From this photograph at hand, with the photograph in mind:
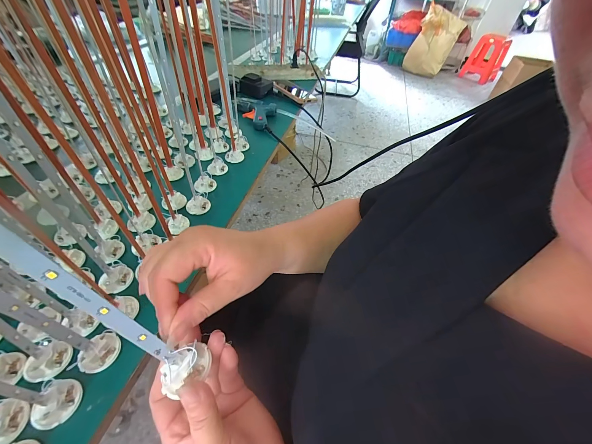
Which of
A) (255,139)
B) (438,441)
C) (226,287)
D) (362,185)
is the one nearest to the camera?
(438,441)

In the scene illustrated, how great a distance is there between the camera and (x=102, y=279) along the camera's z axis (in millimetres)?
318

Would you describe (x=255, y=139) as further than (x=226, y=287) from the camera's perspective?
Yes

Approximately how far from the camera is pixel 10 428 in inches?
8.97

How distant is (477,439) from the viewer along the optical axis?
0.361 feet

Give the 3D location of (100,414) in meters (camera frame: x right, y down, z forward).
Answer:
(-0.190, 0.187, 0.246)

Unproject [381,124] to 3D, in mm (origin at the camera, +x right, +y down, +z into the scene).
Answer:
(764, -869, 2261)

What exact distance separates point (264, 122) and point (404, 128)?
6.501ft

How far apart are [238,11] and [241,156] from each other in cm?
136.9

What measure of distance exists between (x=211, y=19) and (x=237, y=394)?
1.609 feet

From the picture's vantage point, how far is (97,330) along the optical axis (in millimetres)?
288

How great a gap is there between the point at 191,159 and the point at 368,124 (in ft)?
6.87

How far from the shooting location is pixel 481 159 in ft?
0.62

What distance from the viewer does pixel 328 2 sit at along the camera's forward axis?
7.348ft

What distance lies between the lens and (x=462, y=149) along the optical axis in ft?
0.67

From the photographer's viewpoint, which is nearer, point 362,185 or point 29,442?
point 29,442

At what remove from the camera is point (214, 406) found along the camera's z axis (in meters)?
0.18

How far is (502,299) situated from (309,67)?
908 millimetres

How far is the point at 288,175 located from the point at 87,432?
1534 mm

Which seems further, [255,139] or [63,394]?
[255,139]

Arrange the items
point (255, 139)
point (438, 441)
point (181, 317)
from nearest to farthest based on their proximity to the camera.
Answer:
1. point (438, 441)
2. point (181, 317)
3. point (255, 139)

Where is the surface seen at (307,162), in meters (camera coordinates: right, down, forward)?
(0.082, -0.424, 1.790)

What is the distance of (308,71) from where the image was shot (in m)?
0.85
